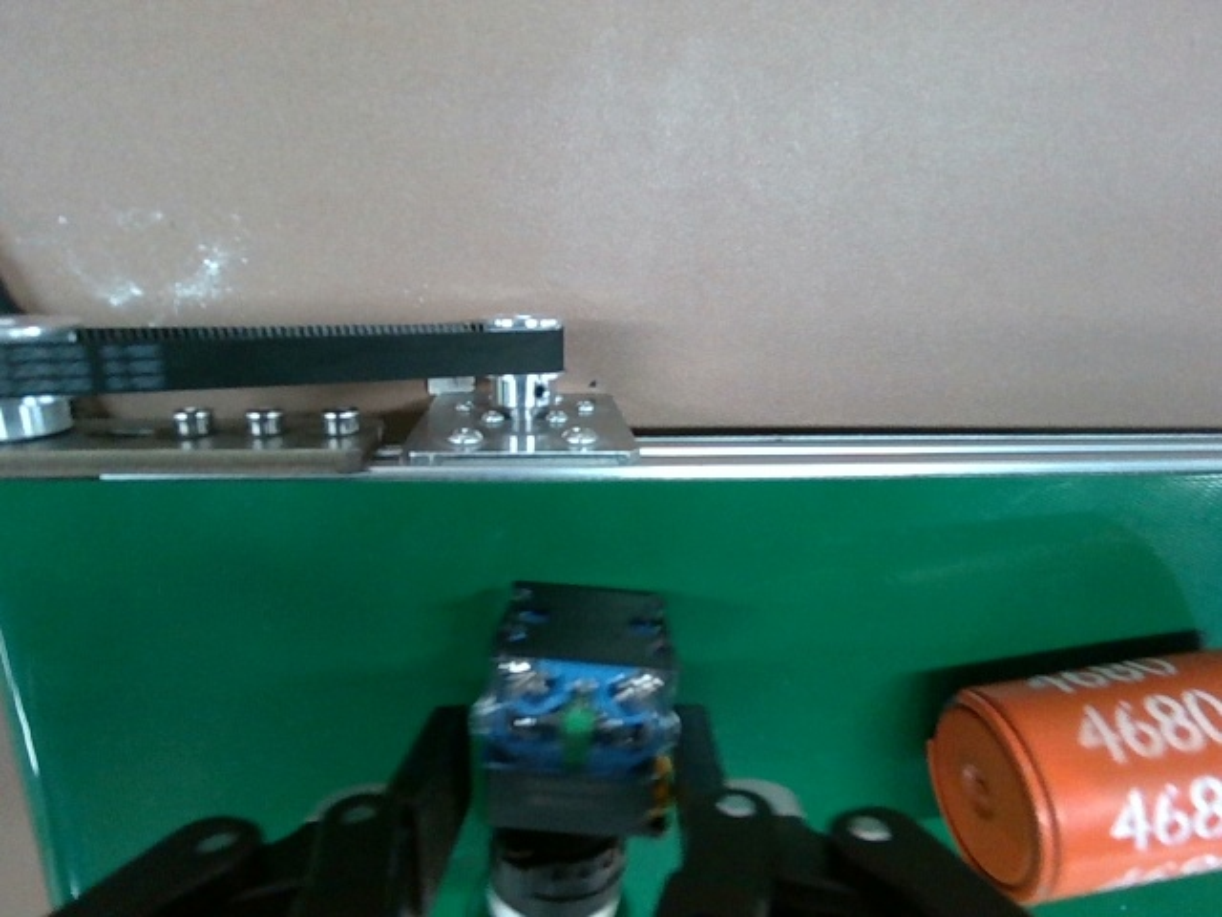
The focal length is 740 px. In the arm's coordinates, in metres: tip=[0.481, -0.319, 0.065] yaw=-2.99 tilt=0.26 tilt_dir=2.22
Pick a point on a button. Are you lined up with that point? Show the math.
Button: pixel (573, 719)
Going straight down, the gripper lands at: (570, 746)
Offset right in the picture ≈ 0.000 m
Offset up in the picture ≈ 0.027 m
Picture right, in the arm's axes = (cos(yaw), sin(yaw)) = (cos(-2.99), sin(-2.99)) = (-0.989, -0.151)
Picture up, in the arm's axes = (-sin(yaw), cos(yaw)) = (0.151, -0.989)
Move = offset right × picture right + offset up × picture up = 0.000 × (-0.989, -0.151) + 0.027 × (0.151, -0.989) = (0.004, -0.027) m
Goal = tip + move = (0.481, -0.319) + (0.004, -0.027) = (0.485, -0.346) m
Length of the move = √(0.004² + (-0.027)²) = 0.027 m
Lined up (within 0.02 m)? 0.027 ≥ 0.02, so no
